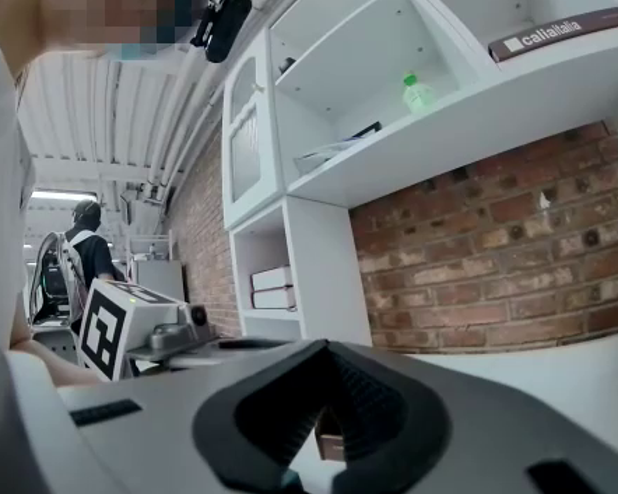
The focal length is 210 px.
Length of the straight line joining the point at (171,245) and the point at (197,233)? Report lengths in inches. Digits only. 50.5
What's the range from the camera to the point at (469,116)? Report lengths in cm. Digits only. 22.2
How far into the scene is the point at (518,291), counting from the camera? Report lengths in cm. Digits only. 34.8
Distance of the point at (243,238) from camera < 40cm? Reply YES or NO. NO.
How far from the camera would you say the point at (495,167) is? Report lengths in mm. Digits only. 373
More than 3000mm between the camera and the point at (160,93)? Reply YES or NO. NO.
